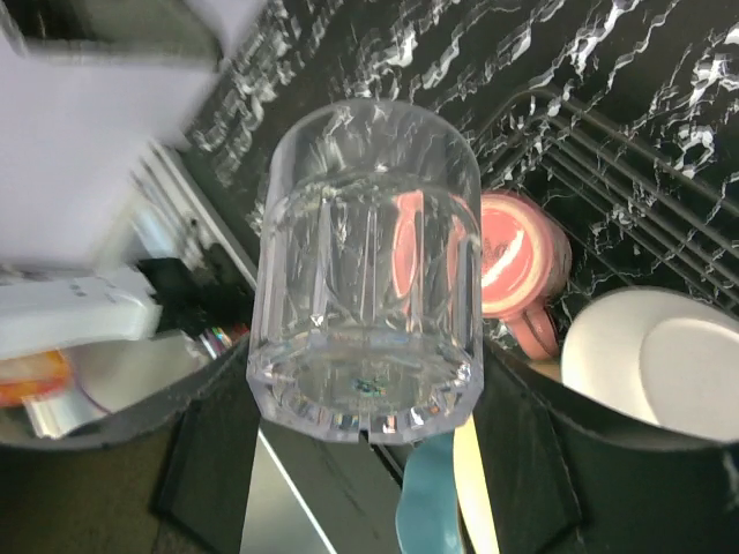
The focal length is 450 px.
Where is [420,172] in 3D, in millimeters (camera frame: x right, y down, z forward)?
(14, -33, 137)

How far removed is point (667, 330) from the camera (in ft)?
0.942

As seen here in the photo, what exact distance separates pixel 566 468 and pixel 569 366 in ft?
0.712

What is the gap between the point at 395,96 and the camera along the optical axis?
0.510m

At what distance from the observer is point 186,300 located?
0.491 metres

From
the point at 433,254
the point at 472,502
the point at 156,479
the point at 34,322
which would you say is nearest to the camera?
the point at 156,479

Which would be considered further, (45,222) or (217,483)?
(45,222)

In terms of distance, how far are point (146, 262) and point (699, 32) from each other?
0.568 meters

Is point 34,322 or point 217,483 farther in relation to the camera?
point 34,322

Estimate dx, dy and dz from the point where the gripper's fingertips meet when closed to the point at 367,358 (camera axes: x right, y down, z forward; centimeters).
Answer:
(0.0, 0.1, -3.0)

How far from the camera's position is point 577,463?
6.6 cm

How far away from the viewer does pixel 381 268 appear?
0.396ft

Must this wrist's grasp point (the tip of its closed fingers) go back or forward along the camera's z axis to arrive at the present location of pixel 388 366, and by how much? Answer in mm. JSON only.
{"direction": "back", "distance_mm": 27}

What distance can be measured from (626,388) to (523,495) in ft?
0.640

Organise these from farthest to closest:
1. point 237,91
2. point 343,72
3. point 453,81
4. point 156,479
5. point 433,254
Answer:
1. point 237,91
2. point 343,72
3. point 453,81
4. point 433,254
5. point 156,479

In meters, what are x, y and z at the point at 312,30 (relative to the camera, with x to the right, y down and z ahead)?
(-0.079, -0.322, 0.575)

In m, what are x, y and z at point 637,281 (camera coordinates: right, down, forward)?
(0.227, -0.001, 0.386)

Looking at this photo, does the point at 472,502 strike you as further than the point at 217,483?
Yes

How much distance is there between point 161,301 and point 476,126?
0.373 m

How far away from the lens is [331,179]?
13.4cm

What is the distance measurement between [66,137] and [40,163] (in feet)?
0.168

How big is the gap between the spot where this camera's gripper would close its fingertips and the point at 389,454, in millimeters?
386

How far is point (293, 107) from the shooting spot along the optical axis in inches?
23.00

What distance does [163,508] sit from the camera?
0.069 metres

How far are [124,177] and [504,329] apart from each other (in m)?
0.625

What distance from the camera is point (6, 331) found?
0.369 metres

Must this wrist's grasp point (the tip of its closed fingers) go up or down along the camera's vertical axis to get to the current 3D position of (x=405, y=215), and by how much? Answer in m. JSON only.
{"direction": "up", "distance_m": 0.038}
